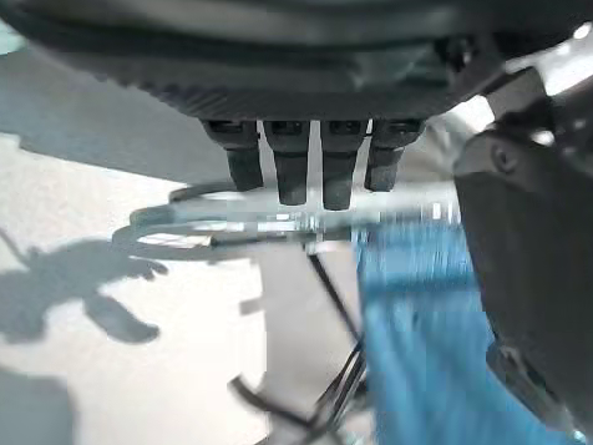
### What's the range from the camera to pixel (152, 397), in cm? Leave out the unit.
58.5

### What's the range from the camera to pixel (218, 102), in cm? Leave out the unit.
7.9

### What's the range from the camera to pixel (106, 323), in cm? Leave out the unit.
56.4

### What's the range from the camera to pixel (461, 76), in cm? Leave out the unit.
6.2

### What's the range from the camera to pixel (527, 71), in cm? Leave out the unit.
6.1

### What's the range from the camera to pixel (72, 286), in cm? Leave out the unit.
54.6

